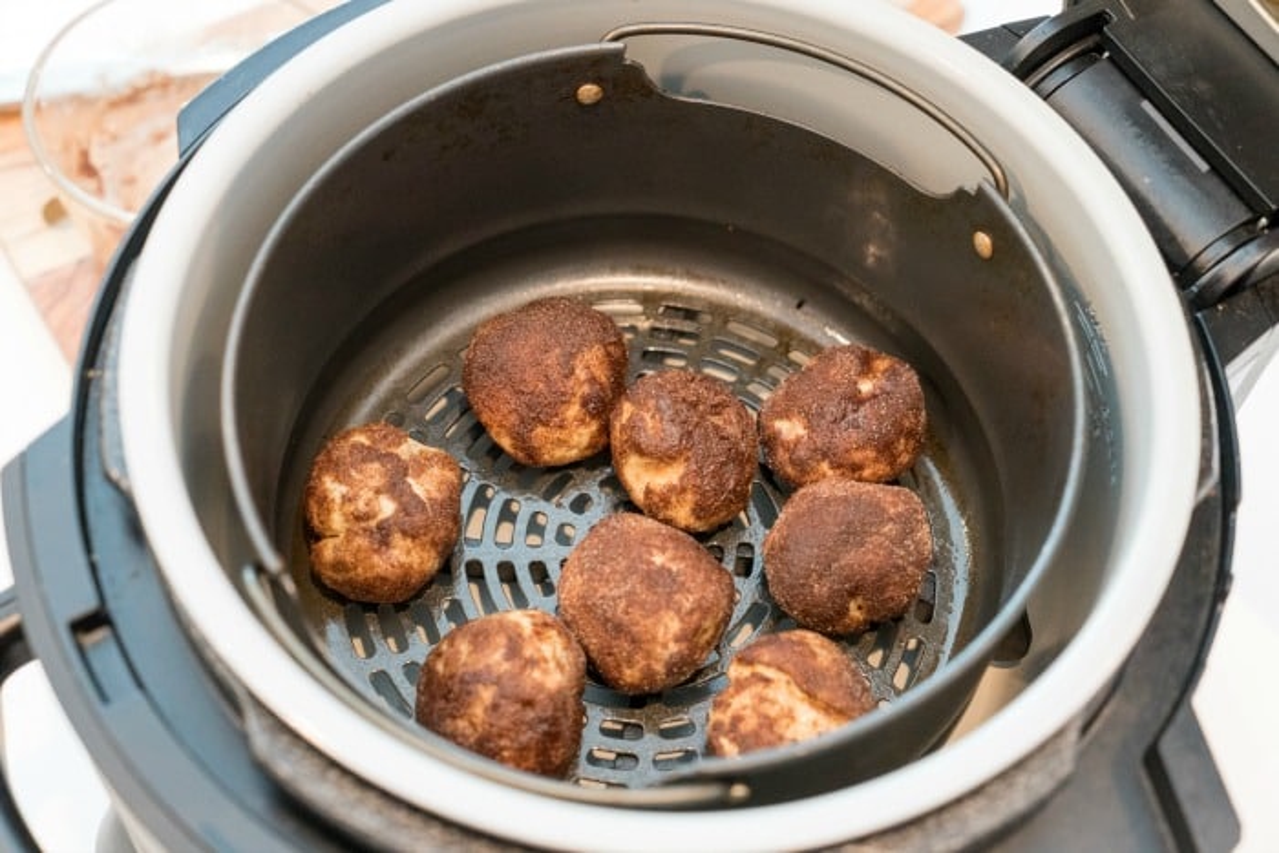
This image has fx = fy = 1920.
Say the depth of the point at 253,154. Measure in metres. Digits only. 0.481
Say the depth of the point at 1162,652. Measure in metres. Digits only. 0.443
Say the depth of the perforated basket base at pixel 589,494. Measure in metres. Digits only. 0.543
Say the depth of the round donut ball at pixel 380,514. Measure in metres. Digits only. 0.500
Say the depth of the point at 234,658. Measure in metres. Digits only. 0.417
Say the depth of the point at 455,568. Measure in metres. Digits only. 0.524
